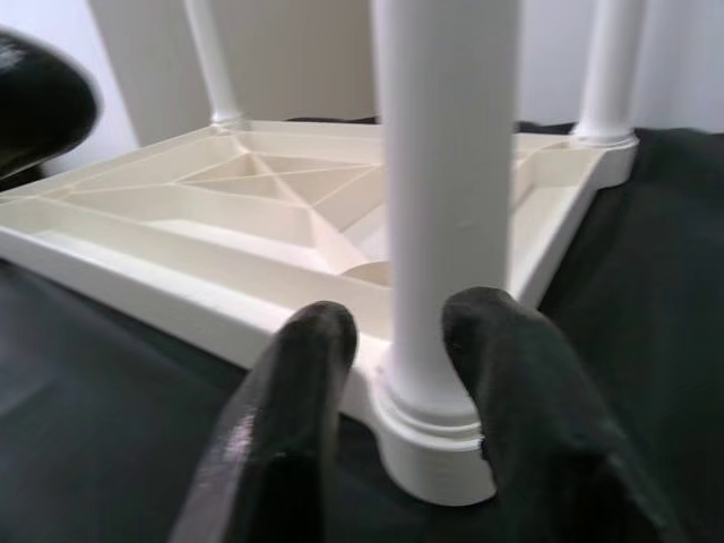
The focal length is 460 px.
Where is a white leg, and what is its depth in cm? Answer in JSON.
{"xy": [446, 53], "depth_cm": 10.7}
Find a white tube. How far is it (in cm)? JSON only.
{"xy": [604, 125], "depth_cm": 36.1}
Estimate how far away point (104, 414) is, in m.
0.202
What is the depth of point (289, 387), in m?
0.066
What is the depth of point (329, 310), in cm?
9.4
